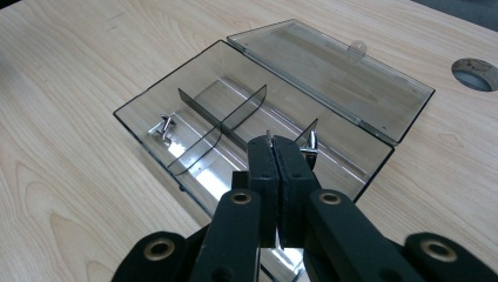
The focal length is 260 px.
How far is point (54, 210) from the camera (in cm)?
21.3
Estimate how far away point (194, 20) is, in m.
0.340
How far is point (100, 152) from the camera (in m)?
0.241
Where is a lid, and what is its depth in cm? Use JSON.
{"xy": [376, 96], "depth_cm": 26.0}
